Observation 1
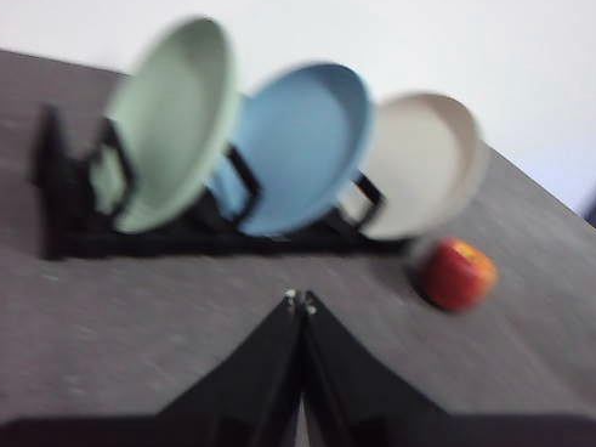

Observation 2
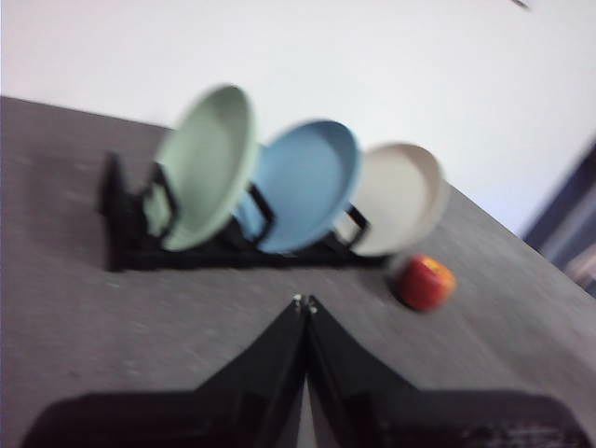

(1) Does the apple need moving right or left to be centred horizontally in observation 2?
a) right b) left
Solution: b) left
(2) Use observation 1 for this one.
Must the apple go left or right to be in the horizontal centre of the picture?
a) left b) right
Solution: a) left
